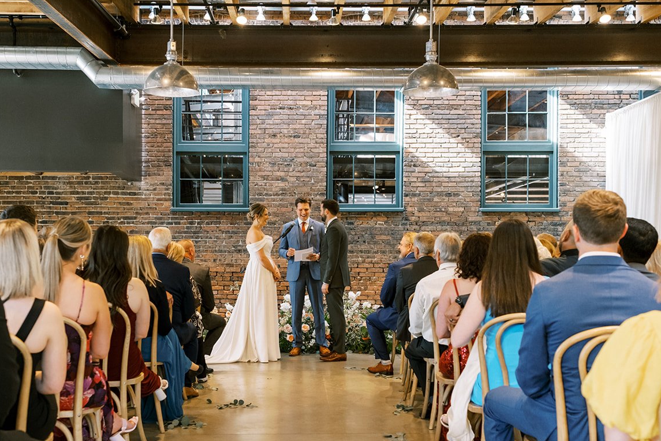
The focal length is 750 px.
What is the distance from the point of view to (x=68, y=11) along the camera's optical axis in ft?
20.5

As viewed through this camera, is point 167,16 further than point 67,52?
Yes

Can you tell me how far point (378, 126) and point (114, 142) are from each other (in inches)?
145

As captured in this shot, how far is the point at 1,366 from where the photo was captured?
196 centimetres

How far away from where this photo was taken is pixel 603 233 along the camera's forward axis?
2643mm

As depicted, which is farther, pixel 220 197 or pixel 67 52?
pixel 220 197

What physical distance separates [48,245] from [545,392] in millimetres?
2195

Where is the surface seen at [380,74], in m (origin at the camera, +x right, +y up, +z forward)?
(0.51, 1.52, 7.94)

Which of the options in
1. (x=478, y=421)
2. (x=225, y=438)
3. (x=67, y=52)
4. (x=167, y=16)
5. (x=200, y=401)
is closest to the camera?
(x=478, y=421)

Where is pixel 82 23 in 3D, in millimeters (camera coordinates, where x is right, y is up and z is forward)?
(-2196, 1737, 6638)

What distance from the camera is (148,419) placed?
5.06 m

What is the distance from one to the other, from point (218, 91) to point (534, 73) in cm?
446

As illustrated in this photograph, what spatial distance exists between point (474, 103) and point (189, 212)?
4.21m

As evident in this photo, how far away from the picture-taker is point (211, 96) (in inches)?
412

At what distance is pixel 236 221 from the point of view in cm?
1036

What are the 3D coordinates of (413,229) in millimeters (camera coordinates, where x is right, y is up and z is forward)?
(1135, -127, 10467)

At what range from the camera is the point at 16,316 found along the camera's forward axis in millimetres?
2558

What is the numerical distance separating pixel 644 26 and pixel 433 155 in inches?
129

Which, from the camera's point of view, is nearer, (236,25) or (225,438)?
(225,438)

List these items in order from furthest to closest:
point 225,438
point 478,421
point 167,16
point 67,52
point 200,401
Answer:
point 167,16, point 67,52, point 200,401, point 225,438, point 478,421

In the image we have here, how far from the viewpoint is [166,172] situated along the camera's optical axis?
33.8ft

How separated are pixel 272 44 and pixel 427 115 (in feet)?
10.7

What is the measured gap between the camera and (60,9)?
6058mm
